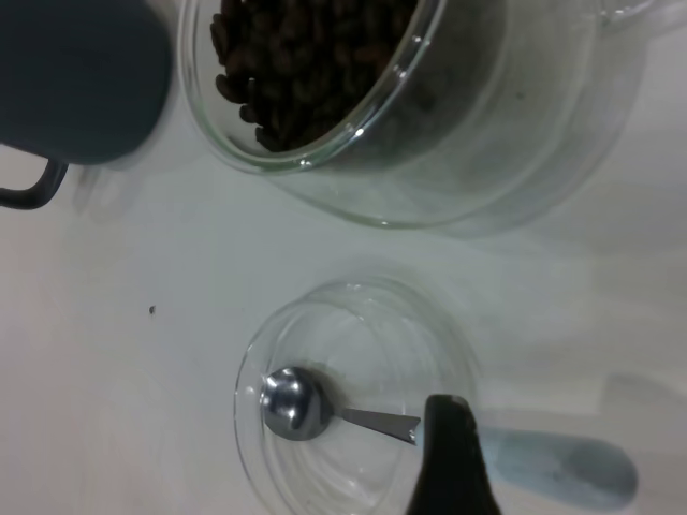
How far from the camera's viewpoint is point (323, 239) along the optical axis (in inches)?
9.45

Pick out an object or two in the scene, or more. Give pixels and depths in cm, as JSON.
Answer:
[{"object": "handle", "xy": [558, 467], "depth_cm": 18.2}]

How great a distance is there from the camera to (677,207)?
0.17m

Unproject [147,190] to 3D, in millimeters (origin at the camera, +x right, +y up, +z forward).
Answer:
(-92, 35, 316)

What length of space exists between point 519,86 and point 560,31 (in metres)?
0.02

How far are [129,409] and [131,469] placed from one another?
0.03 metres

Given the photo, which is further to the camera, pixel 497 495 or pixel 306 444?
pixel 306 444

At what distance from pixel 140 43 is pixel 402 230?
16.2 cm

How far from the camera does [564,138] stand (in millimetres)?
189

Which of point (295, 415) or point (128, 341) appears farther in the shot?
point (128, 341)

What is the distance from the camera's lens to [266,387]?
239 millimetres

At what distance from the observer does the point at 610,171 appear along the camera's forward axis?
7.10 inches

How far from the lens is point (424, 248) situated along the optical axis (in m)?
0.21

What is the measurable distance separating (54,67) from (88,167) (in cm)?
9.1

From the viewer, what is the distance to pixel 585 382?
0.589 ft

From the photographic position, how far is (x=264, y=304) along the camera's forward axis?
0.26 metres

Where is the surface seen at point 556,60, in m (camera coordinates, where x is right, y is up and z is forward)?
(0.062, 0.058, 0.187)
